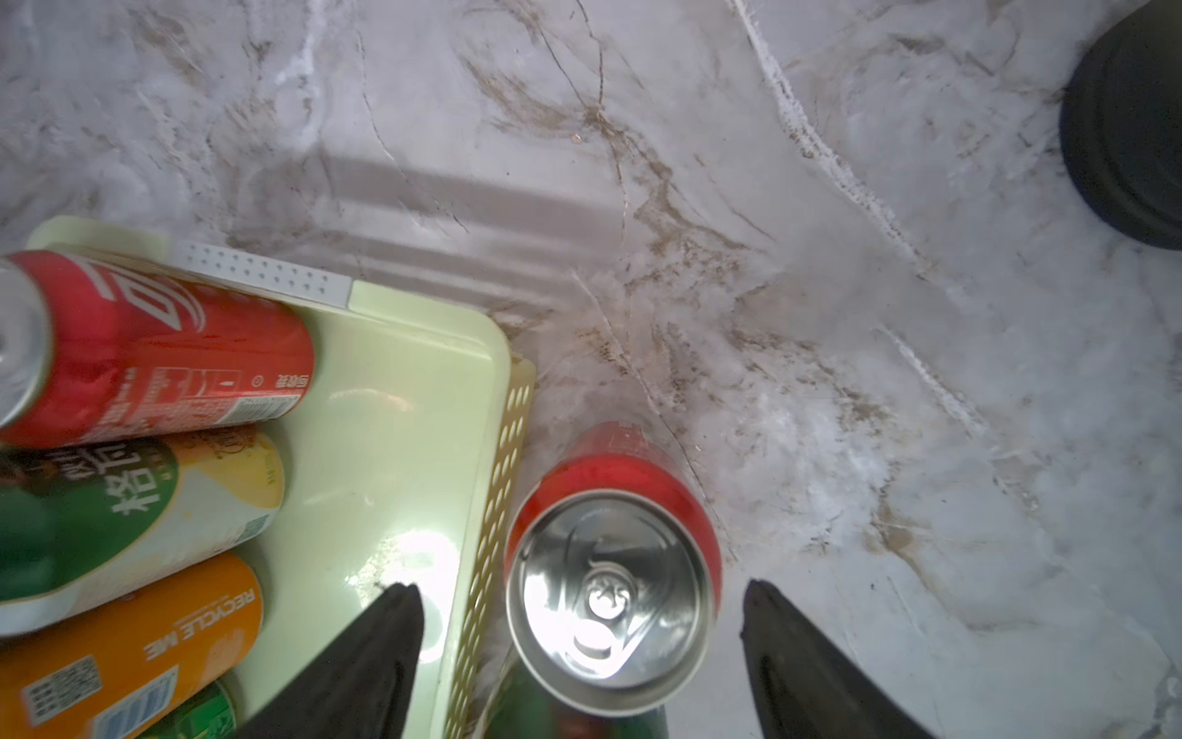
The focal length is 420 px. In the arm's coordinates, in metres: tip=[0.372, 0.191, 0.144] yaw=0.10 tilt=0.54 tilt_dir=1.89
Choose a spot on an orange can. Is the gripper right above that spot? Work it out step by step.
Orange can: at (100, 673)
Where the gripper would land: (590, 584)
Gap right in the image ≈ -0.197 m
Gap up in the image ≈ -0.059 m
Image right, in the arm's axes = (cos(yaw), sin(yaw)) = (cos(0.10), sin(0.10)) = (0.995, 0.100)
Image up, in the arm's axes = (-sin(yaw), cos(yaw)) = (-0.100, 0.995)
Move = gap right × image right + gap up × image up = -0.197 × (0.995, 0.100) + (-0.059) × (-0.100, 0.995) = (-0.190, -0.078) m
Target = tip + move = (0.372, 0.191) + (-0.190, -0.078) = (0.182, 0.113) m
Distance to move = √((-0.190)² + (-0.078)²) = 0.205 m
Lined up (within 0.02 m)? 0.205 ≥ 0.02, so no
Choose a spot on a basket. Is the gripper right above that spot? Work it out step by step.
Basket: at (400, 440)
Where the gripper would land: (590, 584)
Gap right in the image ≈ -0.120 m
Gap up in the image ≈ 0.021 m
Image right, in the arm's axes = (cos(yaw), sin(yaw)) = (cos(0.10), sin(0.10)) = (0.995, 0.100)
Image up, in the arm's axes = (-sin(yaw), cos(yaw)) = (-0.100, 0.995)
Move = gap right × image right + gap up × image up = -0.120 × (0.995, 0.100) + 0.021 × (-0.100, 0.995) = (-0.121, 0.009) m
Target = tip + move = (0.372, 0.191) + (-0.121, 0.009) = (0.251, 0.200) m
Distance to move = √((-0.121)² + 0.009²) = 0.121 m
Lined up (within 0.02 m)? 0.121 ≥ 0.02, so no
